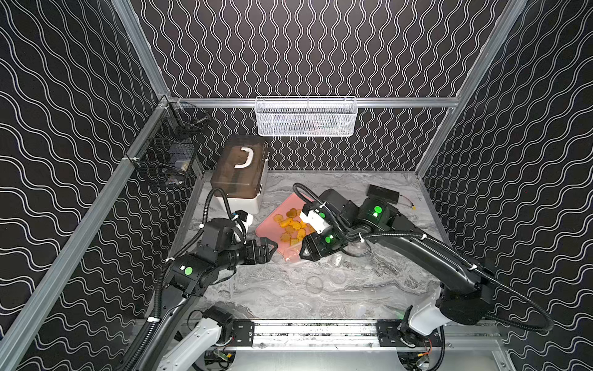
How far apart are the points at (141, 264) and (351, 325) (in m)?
0.758
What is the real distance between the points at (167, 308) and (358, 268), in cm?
67.8
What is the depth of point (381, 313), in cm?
80.6
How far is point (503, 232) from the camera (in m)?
0.742
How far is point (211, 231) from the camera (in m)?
0.502
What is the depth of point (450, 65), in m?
0.856
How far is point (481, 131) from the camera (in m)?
0.841
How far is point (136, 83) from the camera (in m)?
0.787
